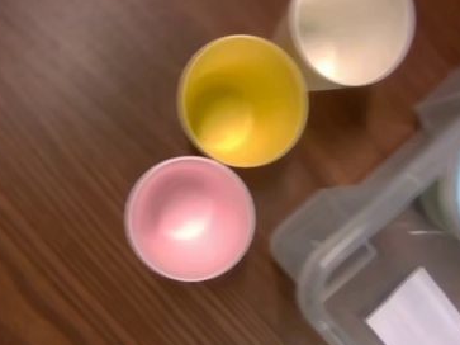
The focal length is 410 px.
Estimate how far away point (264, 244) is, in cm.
34.2
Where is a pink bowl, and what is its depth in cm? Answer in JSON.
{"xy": [188, 207], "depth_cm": 32.8}
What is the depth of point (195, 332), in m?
0.346
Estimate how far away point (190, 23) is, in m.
0.311
